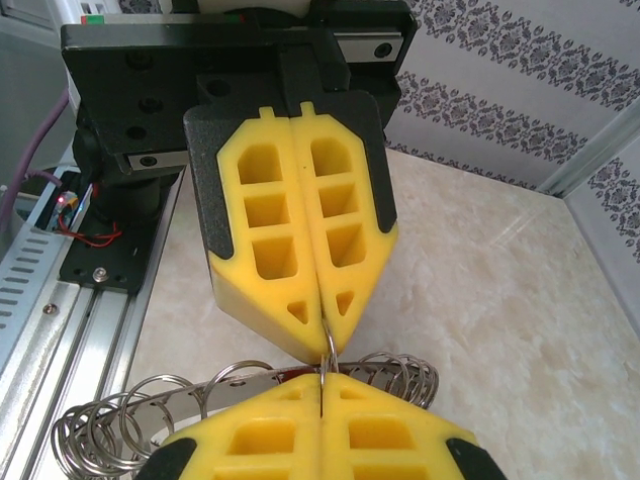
Looking at the spot at (484, 304) and the spot at (306, 34), the one further back is the spot at (484, 304).
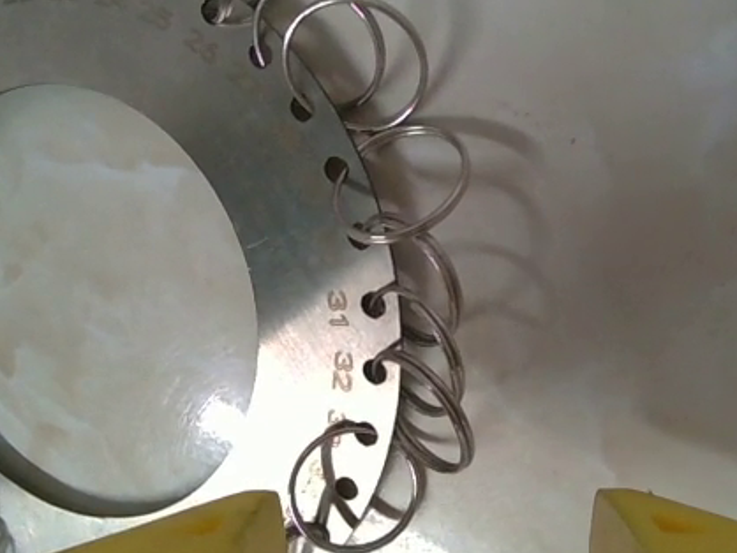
Looking at the spot at (704, 60) and the spot at (454, 478), the one further back is the spot at (454, 478).
